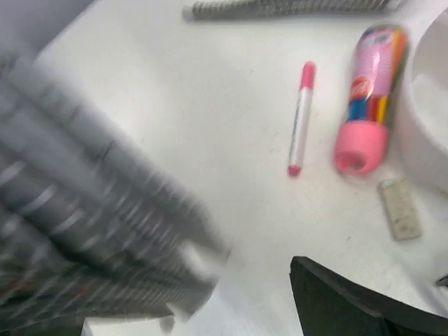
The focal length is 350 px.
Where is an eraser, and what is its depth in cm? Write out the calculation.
Position in the image: (400, 209)
Edge pixels: (391, 179), (409, 240)
Size in the image = sqrt((409 - 391)^2 + (240 - 179)^2) = 64 px
Real size ≈ 5.6 cm
Depth = focal length * real size / size in the image = 350 * 5.6 / 64 = 30.6 cm
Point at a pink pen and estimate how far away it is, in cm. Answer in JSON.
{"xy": [299, 117], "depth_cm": 35.5}
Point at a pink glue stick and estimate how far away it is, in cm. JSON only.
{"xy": [369, 87], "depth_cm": 30.2}
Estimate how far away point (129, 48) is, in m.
0.475
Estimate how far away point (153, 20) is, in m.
0.469
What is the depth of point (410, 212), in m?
0.296
